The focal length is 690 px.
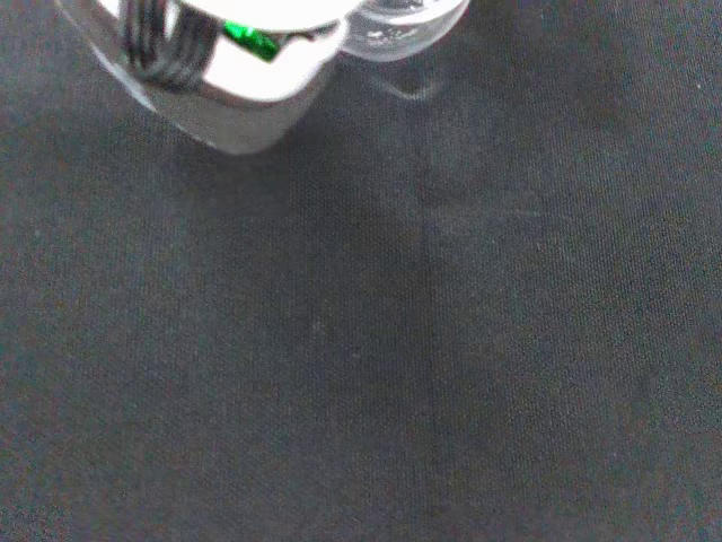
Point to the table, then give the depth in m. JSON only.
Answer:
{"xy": [395, 361], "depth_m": 0.130}

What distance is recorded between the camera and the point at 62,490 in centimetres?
11.5

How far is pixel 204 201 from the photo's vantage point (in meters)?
0.13

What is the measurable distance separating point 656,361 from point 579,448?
0.080 ft

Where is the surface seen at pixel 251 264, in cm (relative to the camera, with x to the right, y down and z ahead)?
(-2.2, -0.1, 13.1)

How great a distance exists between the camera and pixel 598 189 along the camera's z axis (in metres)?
0.15

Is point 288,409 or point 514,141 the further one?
point 514,141

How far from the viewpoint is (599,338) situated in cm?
13.8

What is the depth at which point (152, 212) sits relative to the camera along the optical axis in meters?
0.13

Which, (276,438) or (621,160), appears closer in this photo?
(276,438)

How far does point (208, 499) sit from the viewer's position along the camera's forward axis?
0.388ft

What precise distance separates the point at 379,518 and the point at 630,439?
0.05 m

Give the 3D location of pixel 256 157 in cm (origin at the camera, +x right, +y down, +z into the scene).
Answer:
(-2.1, -2.3, 13.7)

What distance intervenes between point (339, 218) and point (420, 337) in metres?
0.03

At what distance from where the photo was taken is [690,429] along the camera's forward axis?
0.444 ft

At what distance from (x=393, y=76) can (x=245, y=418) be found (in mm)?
77

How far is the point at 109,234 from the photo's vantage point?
12.8 centimetres
